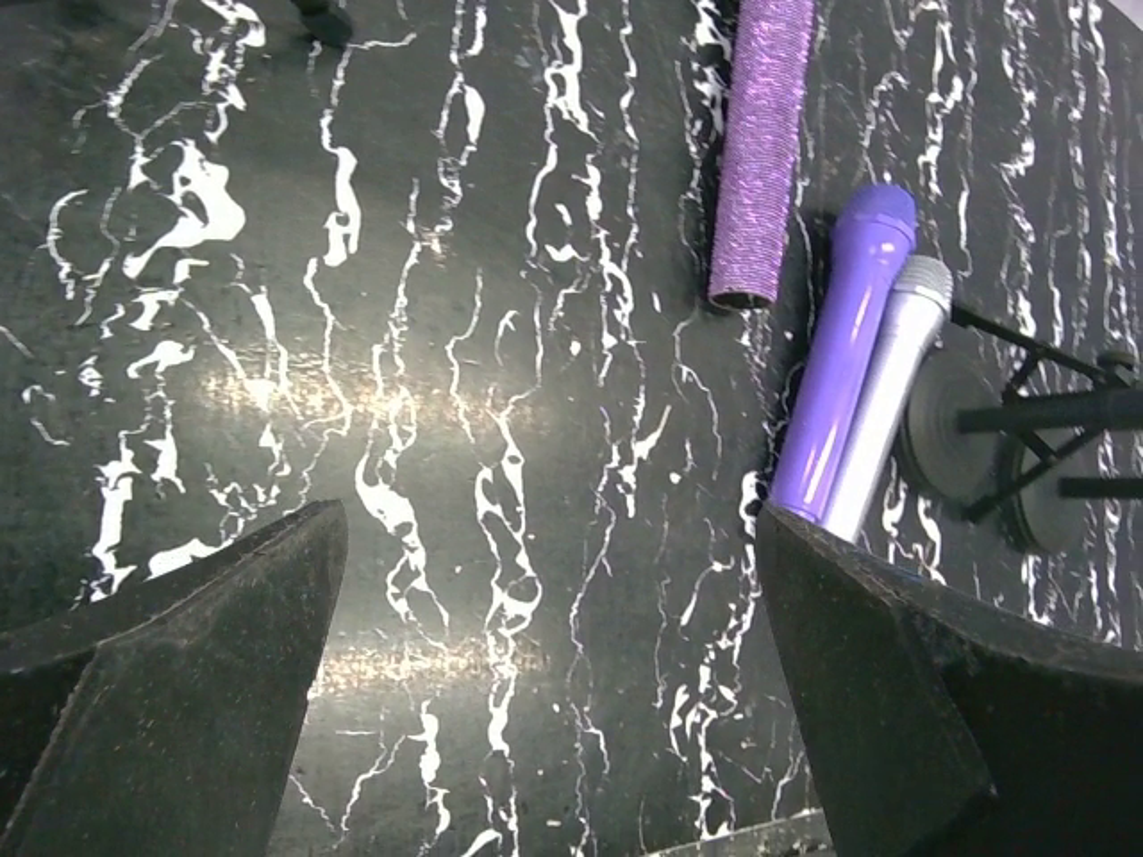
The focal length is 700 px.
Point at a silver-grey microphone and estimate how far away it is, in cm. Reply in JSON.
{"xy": [918, 304], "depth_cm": 43.3}
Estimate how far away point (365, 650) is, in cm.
29.3
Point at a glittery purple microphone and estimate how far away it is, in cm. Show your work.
Location: (775, 27)
Opposite edges: (725, 149), (796, 157)
Size in the image = √((796 - 725)² + (157 - 149)²) = 71 px
True size ≈ 3.9 cm
Distance = focal length × true size / size in the image = 700 × 3.9 / 71 = 38.5 cm
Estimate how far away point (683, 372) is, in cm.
38.7
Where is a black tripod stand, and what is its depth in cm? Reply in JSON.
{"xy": [954, 420], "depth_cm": 48.2}
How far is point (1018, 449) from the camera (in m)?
0.540
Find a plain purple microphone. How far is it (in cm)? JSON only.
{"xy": [876, 232], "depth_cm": 41.7}
